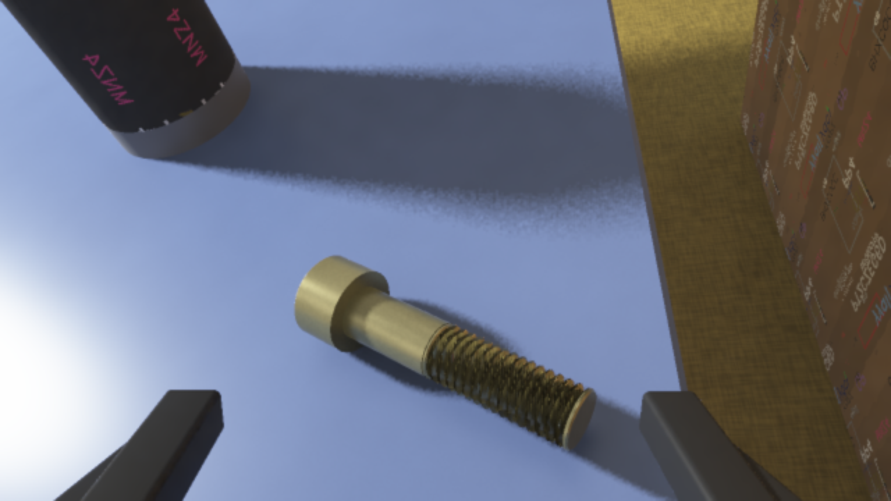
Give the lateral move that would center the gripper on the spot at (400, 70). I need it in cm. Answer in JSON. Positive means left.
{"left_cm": 1.4}

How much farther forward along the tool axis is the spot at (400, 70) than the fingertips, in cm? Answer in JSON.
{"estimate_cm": 19.0}

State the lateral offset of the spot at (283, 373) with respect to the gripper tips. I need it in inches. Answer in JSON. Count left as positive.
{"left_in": 1.8}

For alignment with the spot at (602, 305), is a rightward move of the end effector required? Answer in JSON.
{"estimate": true}

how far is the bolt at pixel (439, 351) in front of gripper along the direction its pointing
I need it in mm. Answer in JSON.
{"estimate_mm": 54}

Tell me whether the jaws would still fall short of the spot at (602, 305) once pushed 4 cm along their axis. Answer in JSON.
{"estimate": true}

